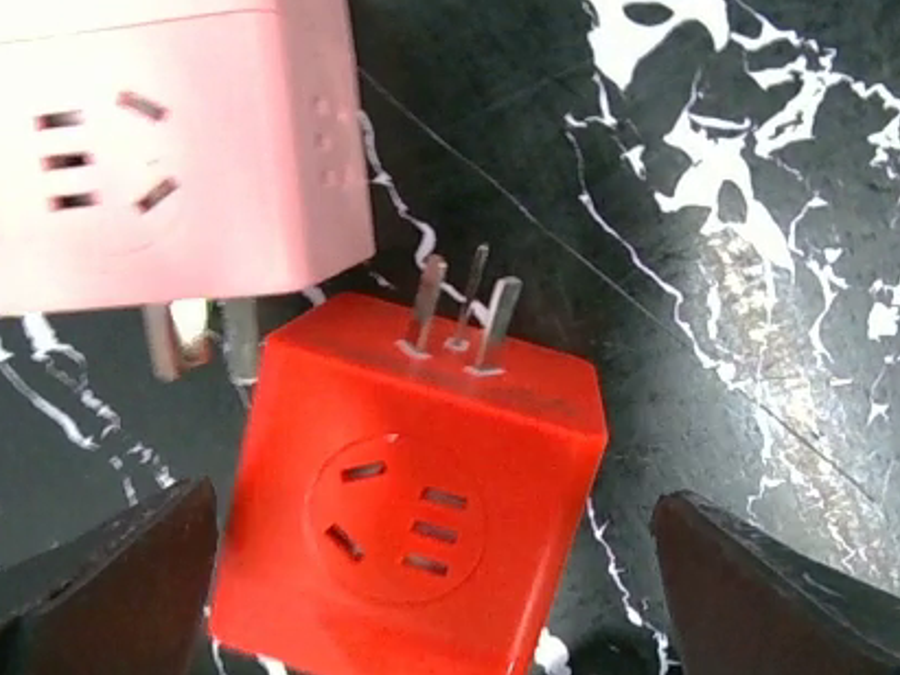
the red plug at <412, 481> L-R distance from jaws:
0.004 m to the left.
